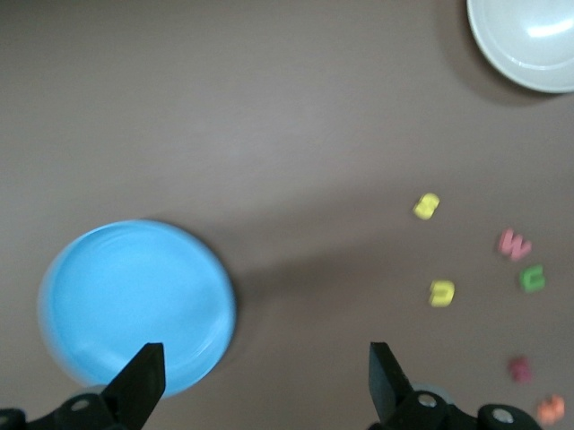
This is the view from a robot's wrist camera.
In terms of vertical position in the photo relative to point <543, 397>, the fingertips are further up.
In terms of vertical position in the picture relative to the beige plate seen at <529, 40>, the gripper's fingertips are further down.
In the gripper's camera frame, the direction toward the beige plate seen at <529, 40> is up.
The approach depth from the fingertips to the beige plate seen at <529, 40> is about 22.0 cm.
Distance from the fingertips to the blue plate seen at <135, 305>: 27.2 cm.
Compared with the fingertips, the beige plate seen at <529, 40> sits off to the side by 26.2 cm right.
